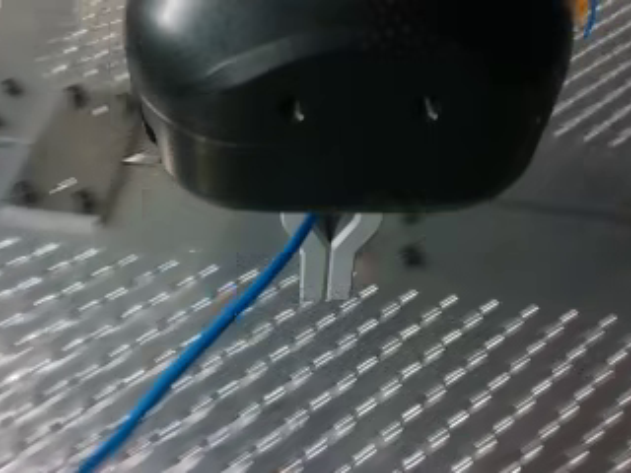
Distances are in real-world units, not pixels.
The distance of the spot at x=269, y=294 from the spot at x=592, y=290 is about 0.166 m.
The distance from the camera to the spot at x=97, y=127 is 0.339 m.
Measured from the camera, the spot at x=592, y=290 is 0.315 m away.
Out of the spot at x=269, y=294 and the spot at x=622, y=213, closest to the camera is the spot at x=269, y=294.
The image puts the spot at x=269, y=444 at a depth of 0.240 m.
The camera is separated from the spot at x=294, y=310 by 0.283 m.
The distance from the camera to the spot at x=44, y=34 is 0.397 m.
